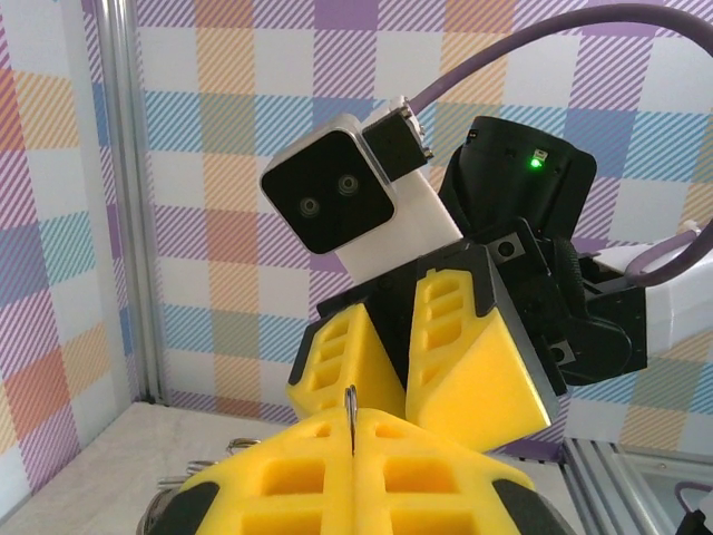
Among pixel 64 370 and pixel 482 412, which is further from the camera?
pixel 64 370

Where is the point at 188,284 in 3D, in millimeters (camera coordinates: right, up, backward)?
(-278, -27, -754)

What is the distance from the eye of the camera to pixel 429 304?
5.39 inches

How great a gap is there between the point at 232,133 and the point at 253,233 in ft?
0.515

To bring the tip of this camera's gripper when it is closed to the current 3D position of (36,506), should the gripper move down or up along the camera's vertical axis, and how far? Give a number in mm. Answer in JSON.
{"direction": "down", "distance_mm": 264}

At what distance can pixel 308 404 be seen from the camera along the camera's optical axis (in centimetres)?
12.6

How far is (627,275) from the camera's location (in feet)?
0.845

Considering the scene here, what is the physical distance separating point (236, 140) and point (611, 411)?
2.394 feet

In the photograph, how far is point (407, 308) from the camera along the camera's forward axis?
175mm

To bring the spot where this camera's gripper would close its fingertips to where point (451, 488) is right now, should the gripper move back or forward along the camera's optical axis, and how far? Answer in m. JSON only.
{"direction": "back", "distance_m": 0.026}

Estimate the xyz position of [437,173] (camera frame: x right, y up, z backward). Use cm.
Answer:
(12.6, 13.9, -63.5)

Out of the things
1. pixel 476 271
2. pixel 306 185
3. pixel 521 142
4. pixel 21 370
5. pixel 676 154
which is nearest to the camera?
pixel 476 271

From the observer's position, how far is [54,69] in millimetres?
550

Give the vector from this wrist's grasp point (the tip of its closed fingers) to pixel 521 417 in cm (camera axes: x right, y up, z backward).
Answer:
(4.3, -0.2, -1.7)

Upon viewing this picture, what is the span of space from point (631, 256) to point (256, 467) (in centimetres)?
29.8

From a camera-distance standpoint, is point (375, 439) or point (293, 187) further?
point (293, 187)

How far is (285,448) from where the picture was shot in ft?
0.240

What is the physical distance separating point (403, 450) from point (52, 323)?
0.659m

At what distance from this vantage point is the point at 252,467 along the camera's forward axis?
0.068 metres

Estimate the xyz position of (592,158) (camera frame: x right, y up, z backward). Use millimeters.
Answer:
(126, 57, -226)

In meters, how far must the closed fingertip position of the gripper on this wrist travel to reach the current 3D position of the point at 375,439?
0.018

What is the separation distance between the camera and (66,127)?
576 millimetres

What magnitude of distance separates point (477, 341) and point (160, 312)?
2.515 feet

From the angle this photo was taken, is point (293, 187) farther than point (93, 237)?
No

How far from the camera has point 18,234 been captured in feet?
1.708

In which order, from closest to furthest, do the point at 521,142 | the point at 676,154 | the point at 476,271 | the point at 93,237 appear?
the point at 476,271, the point at 521,142, the point at 676,154, the point at 93,237

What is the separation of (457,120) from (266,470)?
0.612 m
